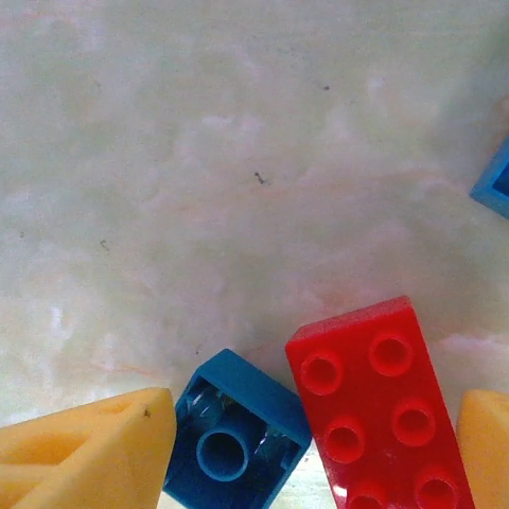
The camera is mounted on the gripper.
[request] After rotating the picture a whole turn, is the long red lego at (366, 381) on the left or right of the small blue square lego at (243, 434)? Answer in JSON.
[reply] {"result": "right"}
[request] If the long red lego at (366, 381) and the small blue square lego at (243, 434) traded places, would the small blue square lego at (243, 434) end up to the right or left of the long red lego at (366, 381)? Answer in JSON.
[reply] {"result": "right"}
